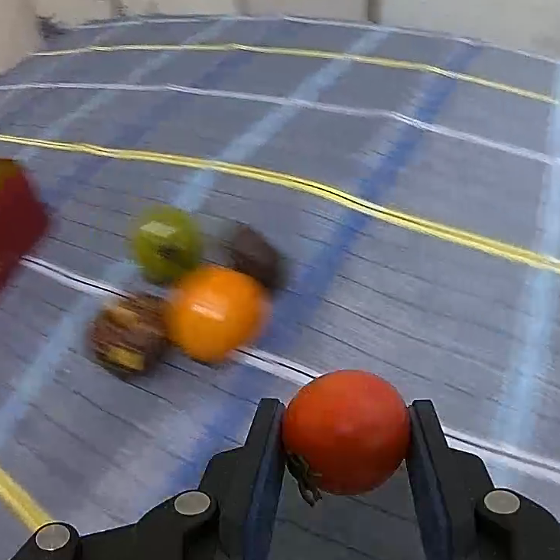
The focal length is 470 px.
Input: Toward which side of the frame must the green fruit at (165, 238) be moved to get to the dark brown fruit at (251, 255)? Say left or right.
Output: right
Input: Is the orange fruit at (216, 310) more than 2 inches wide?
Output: no
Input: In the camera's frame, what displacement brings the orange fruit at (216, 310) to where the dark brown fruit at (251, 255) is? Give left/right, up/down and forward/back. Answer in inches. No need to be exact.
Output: right: 0 inches; up: 1 inch; forward: 1 inch
